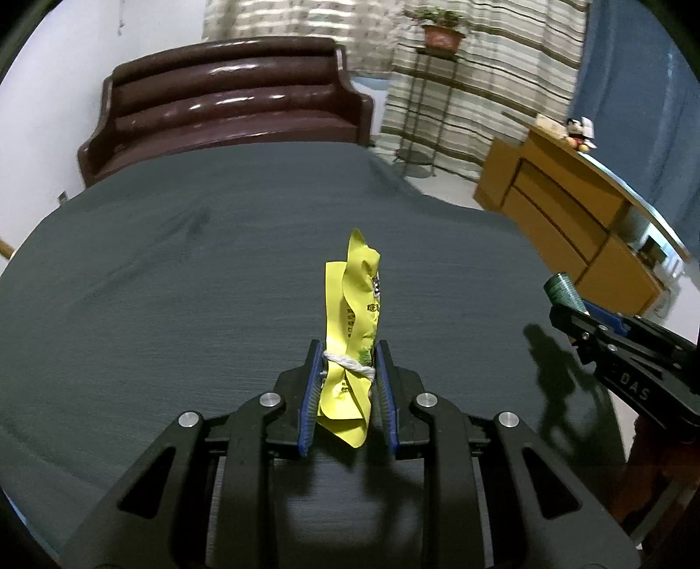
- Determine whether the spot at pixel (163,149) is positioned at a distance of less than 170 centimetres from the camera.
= yes
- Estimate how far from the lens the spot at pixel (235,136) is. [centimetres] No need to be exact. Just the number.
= 121
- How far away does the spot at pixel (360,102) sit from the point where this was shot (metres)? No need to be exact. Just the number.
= 1.40
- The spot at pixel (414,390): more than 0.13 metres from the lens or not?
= no
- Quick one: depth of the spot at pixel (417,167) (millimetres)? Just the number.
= 1780
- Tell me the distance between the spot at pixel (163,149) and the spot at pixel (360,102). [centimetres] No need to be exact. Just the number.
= 120
